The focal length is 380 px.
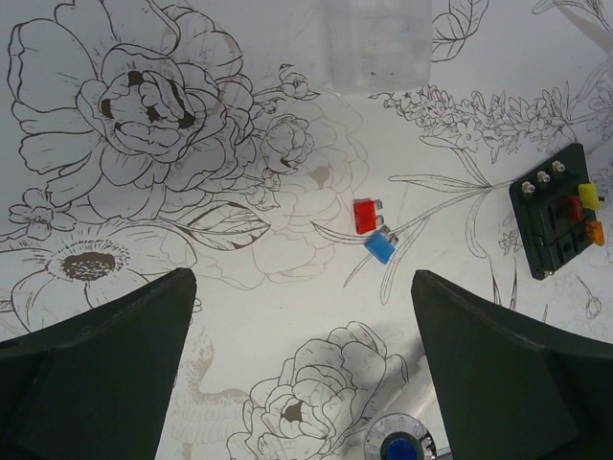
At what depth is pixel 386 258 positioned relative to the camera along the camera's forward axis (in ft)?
0.79

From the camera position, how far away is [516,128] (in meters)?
0.26

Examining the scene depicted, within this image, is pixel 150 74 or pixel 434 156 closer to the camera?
pixel 150 74

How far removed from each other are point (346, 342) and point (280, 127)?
143 millimetres

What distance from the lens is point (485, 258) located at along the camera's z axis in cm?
27.3

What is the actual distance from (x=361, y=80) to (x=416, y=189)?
7.6 cm

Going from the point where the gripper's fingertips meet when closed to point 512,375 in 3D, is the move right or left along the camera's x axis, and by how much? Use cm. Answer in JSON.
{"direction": "right", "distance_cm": 4.9}

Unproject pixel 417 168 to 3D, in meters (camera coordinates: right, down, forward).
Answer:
(0.070, -0.040, 0.237)

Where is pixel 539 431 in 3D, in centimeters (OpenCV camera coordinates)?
(4.4, 3.8, 7.0)

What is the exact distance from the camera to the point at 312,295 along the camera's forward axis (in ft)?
0.76

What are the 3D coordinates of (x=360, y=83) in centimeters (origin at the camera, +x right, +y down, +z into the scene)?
(3.0, -8.4, 21.2)

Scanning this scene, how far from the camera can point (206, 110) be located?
0.19m

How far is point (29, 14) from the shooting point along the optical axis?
0.16 metres

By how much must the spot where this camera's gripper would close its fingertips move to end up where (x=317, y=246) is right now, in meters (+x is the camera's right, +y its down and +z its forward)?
(0.013, -0.009, 0.075)

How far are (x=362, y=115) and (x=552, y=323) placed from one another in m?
0.25

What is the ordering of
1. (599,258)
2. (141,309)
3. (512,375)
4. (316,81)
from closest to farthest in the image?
(512,375)
(141,309)
(316,81)
(599,258)

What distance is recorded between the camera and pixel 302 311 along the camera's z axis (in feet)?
0.76

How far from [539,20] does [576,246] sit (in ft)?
0.53

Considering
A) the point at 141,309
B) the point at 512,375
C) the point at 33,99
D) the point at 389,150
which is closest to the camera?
the point at 512,375

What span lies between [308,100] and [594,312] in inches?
12.65

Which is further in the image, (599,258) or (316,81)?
(599,258)

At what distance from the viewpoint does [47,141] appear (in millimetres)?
168

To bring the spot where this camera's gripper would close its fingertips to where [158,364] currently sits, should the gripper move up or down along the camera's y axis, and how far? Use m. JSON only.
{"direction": "down", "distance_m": 0.023}

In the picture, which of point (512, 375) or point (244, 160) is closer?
point (512, 375)

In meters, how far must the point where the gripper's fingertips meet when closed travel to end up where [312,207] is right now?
0.08

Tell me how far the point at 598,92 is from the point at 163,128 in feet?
1.01

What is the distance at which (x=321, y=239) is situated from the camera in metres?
0.23
